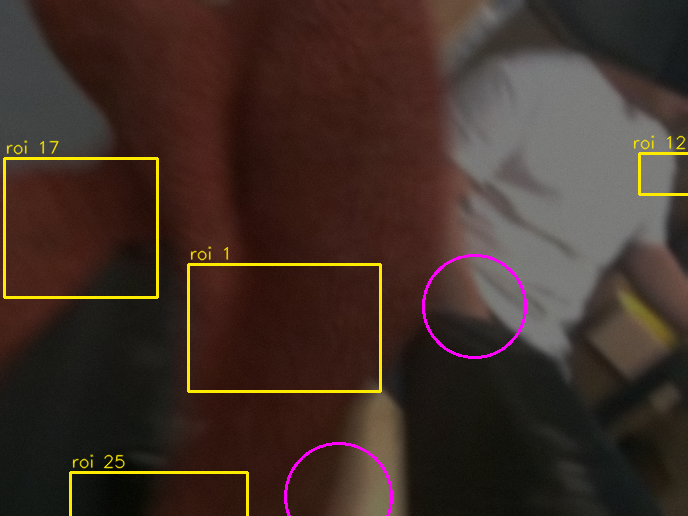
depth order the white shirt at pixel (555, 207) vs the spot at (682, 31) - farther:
the white shirt at pixel (555, 207)
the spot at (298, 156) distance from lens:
0.095 m
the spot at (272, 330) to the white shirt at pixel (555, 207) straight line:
1.071 m
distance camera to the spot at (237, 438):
0.096 m
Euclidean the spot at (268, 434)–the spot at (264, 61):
0.045 m
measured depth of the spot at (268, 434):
0.096 m
